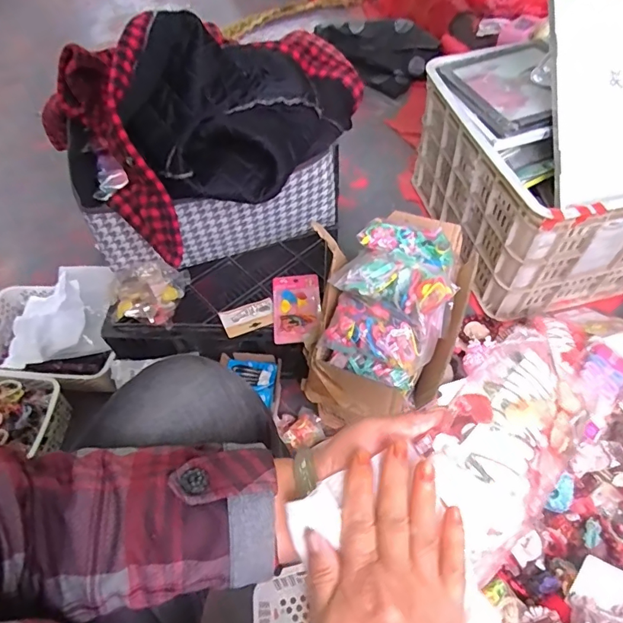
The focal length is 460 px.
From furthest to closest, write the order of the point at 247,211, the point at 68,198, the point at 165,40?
the point at 68,198 > the point at 247,211 > the point at 165,40

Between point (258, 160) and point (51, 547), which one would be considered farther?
point (258, 160)

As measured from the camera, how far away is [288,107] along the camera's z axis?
0.664 meters

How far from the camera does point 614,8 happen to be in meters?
0.779

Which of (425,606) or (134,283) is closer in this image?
(425,606)

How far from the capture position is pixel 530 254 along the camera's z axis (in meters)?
0.805

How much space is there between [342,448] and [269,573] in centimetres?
9.4

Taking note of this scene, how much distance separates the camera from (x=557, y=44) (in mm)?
779

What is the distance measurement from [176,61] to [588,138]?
2.230ft

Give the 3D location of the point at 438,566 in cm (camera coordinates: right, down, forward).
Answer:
(7.6, 15.3, 27.5)

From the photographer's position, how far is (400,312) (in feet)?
2.031

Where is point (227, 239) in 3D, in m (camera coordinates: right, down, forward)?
(-0.145, -0.124, 0.804)

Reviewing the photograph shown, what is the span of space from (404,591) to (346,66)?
765 millimetres

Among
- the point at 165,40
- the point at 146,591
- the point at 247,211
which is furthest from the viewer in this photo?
the point at 247,211

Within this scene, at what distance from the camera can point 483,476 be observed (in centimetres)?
31.4

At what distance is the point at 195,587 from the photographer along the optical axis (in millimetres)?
303

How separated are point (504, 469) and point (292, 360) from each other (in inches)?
21.34

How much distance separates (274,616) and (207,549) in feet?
1.650

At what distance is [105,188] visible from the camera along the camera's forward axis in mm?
817

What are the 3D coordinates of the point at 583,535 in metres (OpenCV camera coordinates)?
(0.427, 0.352, 0.720)

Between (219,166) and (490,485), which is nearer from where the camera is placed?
(490,485)

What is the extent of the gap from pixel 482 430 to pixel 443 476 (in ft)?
0.150

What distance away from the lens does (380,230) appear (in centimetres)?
68.0
